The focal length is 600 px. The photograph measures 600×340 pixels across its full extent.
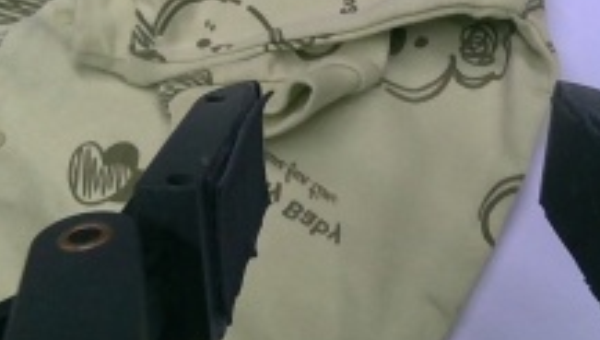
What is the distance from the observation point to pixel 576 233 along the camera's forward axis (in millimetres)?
92

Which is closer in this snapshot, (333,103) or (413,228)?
(413,228)

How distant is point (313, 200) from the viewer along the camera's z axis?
19.5cm

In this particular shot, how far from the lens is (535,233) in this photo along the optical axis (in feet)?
0.594

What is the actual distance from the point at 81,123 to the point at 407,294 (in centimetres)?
12.8

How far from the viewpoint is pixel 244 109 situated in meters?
0.095

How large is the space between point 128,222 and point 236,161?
0.059ft

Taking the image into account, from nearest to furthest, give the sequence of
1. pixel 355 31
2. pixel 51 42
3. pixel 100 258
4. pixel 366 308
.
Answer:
pixel 100 258 → pixel 366 308 → pixel 355 31 → pixel 51 42

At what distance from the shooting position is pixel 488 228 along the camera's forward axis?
7.03 inches

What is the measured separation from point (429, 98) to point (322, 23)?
48 millimetres

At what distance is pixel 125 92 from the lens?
22.5 cm

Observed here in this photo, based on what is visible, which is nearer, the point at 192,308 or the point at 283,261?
the point at 192,308

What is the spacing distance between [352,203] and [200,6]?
0.324ft

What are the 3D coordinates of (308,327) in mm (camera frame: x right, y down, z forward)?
(3, 44, 177)

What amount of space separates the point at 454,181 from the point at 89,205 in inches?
4.70

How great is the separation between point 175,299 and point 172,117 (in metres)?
0.142

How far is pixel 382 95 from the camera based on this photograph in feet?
0.677

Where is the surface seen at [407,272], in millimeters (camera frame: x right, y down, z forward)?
(32, 30, 177)

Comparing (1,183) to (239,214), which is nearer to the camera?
(239,214)

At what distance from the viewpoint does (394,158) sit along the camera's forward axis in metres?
0.195

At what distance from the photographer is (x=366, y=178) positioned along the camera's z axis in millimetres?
194

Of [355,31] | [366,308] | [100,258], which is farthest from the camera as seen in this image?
[355,31]

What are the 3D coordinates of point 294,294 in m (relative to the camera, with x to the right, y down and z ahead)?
(-0.001, 0.036, 0.182)
